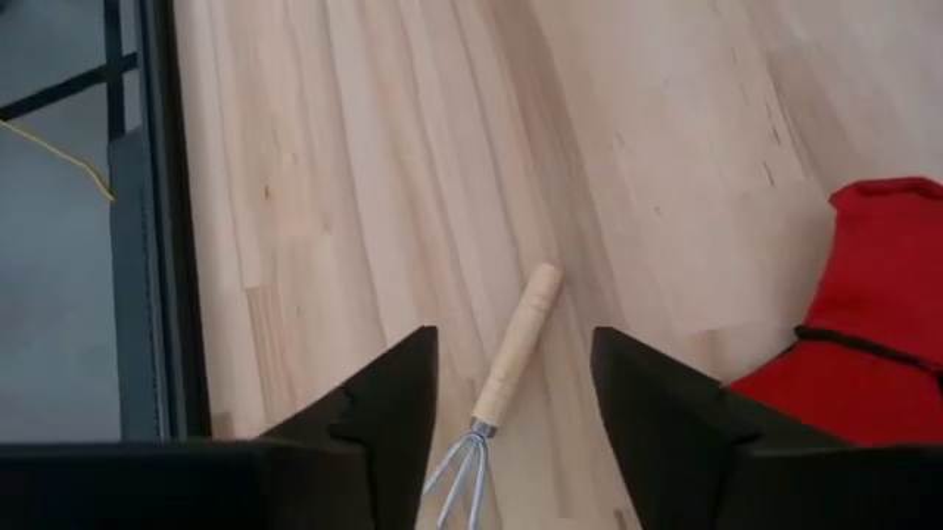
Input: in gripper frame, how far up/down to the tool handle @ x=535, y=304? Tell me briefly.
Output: Move the gripper 50 mm down.
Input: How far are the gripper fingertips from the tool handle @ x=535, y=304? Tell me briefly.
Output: The tool handle is 150 mm away.
